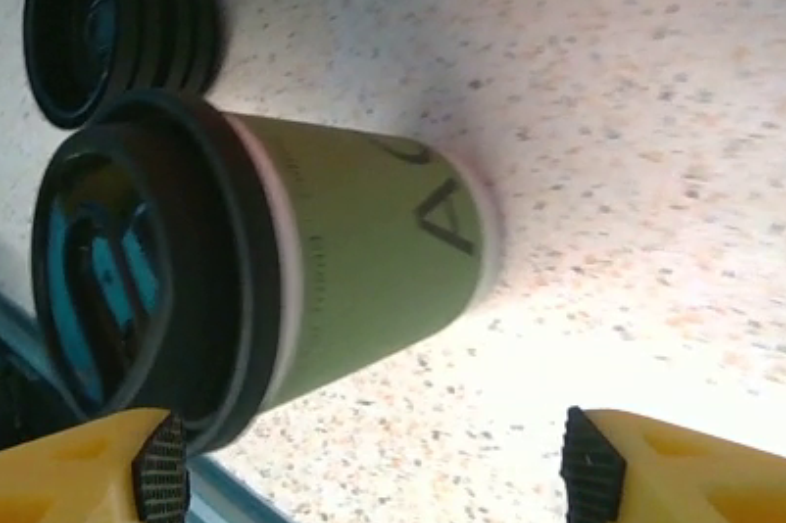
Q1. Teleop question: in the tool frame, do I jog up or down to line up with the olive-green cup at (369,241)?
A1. down

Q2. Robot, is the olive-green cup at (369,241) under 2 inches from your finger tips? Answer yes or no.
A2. no

